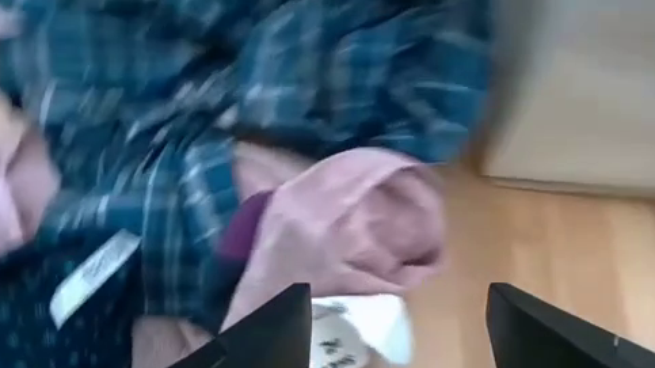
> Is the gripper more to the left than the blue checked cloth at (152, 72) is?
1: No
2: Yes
1
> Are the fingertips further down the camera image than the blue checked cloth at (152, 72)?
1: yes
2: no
1
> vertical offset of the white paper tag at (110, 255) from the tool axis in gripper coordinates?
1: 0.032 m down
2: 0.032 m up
1
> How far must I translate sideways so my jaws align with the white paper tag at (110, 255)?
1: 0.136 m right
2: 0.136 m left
2
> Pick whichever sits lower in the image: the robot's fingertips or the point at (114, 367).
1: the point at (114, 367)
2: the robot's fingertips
1
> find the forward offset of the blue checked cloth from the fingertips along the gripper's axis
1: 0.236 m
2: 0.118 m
1
